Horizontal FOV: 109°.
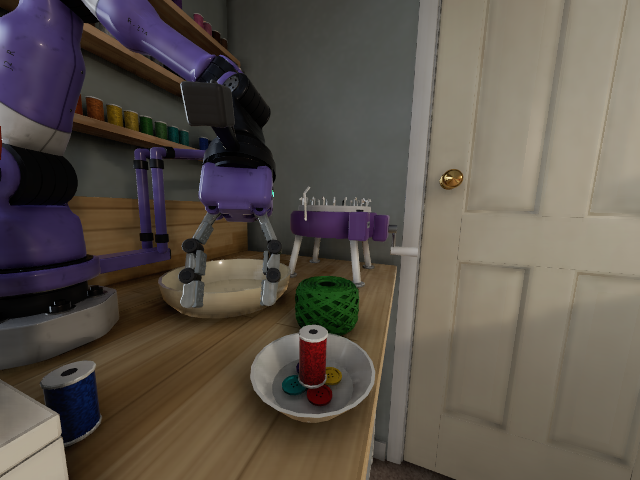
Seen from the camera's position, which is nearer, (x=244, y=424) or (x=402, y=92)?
(x=244, y=424)

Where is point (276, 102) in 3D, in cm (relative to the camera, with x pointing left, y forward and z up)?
(16.0, 84.8, 50.6)

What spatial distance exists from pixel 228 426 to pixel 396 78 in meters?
0.881

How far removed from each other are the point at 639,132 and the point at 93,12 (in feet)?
3.464

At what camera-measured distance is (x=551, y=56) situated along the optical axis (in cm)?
59.6

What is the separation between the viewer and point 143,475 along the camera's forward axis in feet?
0.499

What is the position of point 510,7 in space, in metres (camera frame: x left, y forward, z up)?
(-0.502, 0.607, 0.612)

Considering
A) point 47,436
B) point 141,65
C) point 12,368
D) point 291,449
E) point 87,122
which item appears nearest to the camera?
point 47,436

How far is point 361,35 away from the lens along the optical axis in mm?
723

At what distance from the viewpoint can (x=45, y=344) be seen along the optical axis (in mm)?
258

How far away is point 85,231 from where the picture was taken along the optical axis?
460 mm

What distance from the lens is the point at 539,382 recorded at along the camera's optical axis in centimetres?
68.1

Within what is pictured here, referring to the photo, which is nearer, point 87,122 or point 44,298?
point 44,298

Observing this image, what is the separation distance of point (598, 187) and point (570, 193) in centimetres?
6.2

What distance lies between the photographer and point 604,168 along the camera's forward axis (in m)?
0.587

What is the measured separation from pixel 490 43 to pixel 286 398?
3.116 feet

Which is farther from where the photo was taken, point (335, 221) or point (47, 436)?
point (335, 221)

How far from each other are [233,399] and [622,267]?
3.070 feet

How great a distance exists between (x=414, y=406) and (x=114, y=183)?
114.8 cm

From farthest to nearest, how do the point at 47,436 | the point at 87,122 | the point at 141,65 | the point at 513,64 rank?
the point at 513,64
the point at 141,65
the point at 87,122
the point at 47,436

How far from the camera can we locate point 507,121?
63.8 centimetres

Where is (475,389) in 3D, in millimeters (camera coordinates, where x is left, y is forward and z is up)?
(-503, 747, -484)

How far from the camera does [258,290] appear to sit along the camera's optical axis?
368mm
